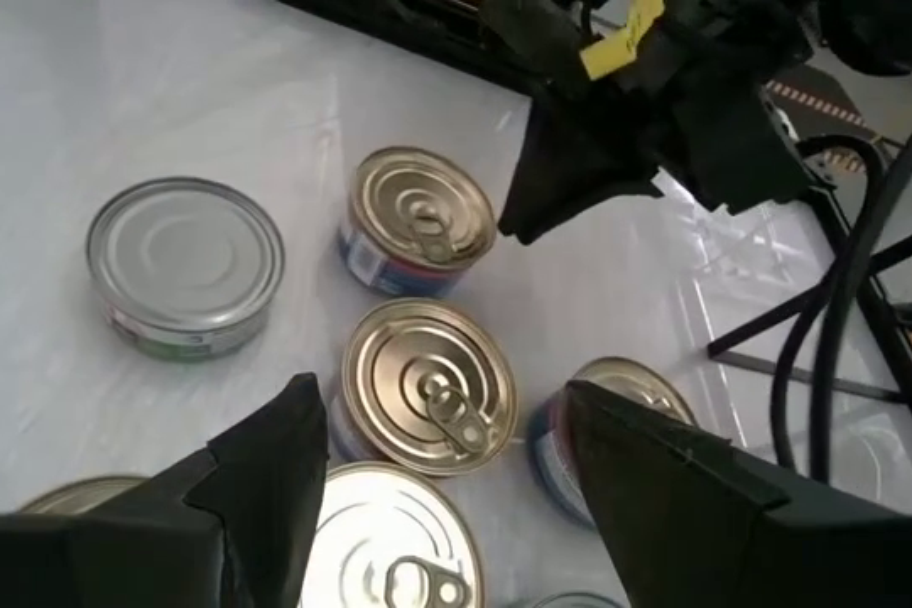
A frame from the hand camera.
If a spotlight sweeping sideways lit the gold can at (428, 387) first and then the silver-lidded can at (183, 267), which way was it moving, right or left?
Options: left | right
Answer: left
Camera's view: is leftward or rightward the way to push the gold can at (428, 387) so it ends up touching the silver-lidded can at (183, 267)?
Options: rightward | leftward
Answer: leftward
